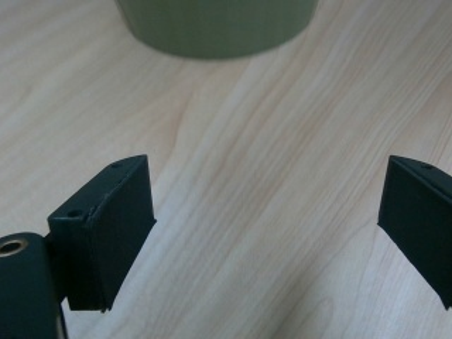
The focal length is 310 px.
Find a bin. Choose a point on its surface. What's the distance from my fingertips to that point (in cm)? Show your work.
Where the fingertips would meet: pixel (269, 189), depth ≈ 11.4 cm
Bin: pixel (216, 24), depth ≈ 19.9 cm
Ahead = object depth − fingertip depth = 19.9 − 11.4 = 8.5 cm
Right of the fingertips ≈ -2.7 cm
Down from the fingertips ≈ -10.2 cm
Distance = √(ahead² + right² + down²) = √(8.5² + (-2.7)² + (-10.2)²) = 13.5 cm
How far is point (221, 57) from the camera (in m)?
0.219
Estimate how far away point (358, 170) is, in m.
0.170
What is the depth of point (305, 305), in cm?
13.4
